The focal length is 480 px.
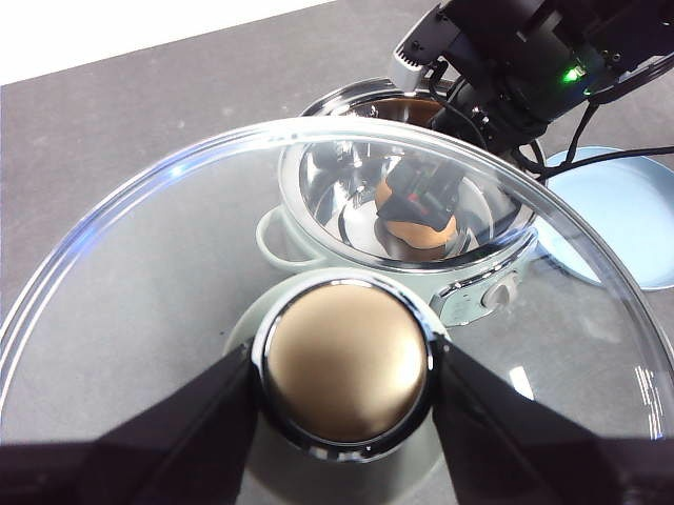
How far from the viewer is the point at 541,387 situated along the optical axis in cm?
44.8

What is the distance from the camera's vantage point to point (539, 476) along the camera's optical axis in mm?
70

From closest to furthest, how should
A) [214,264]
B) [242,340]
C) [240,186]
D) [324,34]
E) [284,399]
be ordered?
[284,399] → [242,340] → [214,264] → [240,186] → [324,34]

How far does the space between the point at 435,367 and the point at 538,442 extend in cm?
4.0

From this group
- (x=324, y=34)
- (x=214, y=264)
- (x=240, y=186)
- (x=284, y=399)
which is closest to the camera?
(x=284, y=399)

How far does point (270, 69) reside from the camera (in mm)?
725

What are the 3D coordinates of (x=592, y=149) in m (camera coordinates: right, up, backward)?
(0.303, 0.127, -0.588)

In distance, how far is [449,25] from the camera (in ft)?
0.962

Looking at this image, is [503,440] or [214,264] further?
[214,264]

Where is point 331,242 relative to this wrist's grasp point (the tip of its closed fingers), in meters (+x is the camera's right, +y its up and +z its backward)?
(-0.011, 0.035, -0.242)

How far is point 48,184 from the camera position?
608mm

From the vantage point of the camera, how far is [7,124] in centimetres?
67.3

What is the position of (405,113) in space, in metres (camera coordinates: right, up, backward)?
(0.058, 0.133, -0.453)

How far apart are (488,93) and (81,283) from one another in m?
0.453

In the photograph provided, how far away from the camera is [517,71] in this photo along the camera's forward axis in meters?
0.296

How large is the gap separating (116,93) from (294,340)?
0.728m

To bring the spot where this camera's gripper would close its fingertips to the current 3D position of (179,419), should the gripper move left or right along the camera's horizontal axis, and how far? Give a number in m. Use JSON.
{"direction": "left", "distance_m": 0.029}

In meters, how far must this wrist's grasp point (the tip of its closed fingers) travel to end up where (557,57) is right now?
0.239

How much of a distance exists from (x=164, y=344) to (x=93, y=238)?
0.352 meters

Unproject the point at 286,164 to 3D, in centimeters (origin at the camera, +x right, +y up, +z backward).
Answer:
(-4.6, 7.1, -38.3)

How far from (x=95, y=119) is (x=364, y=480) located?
707mm

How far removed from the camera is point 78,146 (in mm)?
645

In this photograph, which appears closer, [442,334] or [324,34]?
[442,334]

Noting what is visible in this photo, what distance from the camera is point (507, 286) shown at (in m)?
0.395

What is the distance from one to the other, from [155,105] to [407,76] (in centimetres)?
49.0

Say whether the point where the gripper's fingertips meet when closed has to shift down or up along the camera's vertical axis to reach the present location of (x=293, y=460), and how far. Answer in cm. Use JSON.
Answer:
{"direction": "down", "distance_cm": 2.2}

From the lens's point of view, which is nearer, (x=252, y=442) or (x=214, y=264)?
(x=252, y=442)
